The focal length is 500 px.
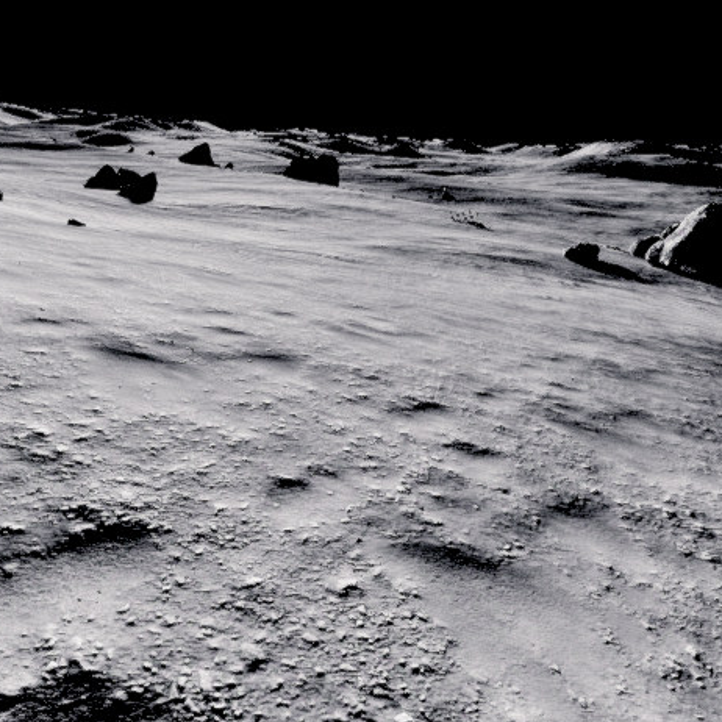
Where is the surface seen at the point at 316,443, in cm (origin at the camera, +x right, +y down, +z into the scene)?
(-43, 78, 489)

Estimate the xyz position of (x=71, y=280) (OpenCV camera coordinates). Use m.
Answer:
(-4.84, -1.36, 8.36)

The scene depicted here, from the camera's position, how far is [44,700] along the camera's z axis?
2.17 metres

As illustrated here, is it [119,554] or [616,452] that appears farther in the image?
[616,452]

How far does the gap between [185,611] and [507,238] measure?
134 ft

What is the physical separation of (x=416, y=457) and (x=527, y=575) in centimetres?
163

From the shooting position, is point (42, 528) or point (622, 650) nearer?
point (42, 528)

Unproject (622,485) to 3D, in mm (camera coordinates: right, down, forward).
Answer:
(2934, 1379, 5637)

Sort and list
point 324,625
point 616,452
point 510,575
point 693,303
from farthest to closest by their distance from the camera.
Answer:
point 693,303, point 616,452, point 510,575, point 324,625

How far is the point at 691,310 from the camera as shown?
22.6 metres

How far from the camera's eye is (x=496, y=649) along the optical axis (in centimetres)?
304

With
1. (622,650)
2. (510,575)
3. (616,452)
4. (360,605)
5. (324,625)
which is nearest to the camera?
(324,625)

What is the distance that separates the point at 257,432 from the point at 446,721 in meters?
2.87

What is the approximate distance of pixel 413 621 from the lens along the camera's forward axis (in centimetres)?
308

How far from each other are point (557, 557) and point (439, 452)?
1.58m

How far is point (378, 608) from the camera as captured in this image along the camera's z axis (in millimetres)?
3100

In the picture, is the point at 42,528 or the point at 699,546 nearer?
the point at 42,528

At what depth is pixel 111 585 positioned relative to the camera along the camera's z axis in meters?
2.77

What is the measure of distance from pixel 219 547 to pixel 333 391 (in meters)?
3.15

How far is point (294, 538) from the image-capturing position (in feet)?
11.5

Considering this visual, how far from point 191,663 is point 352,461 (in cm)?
241

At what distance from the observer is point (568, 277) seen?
86.5 ft

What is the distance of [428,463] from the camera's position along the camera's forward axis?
5057 millimetres
